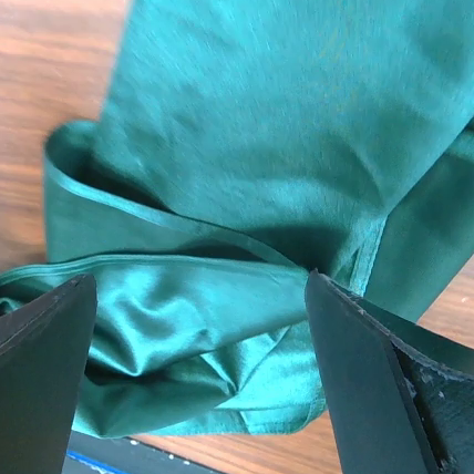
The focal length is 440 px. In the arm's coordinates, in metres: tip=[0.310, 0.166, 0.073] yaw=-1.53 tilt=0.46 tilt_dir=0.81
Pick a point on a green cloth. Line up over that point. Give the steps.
Green cloth: pixel (304, 117)
Where the gripper would land: (246, 199)
Offset right in the picture ≈ 0.022 m
Offset up in the picture ≈ 0.040 m
Picture right, in the arm's axes = (cos(yaw), sin(yaw)) = (cos(-1.53), sin(-1.53)) = (0.041, -0.999)
Picture up, in the arm's axes = (-sin(yaw), cos(yaw)) = (0.999, 0.041)
Move = offset right · picture right + offset up · picture up = 0.022 · (0.041, -0.999) + 0.040 · (0.999, 0.041) = (0.041, -0.020) m
New position = tip + move = (0.310, 0.166) + (0.041, -0.020) = (0.351, 0.146) m
Distance to move = √(0.041² + (-0.020)²) = 0.046 m
Already lined up (within 0.02 m)? 0.046 ≥ 0.02, so no
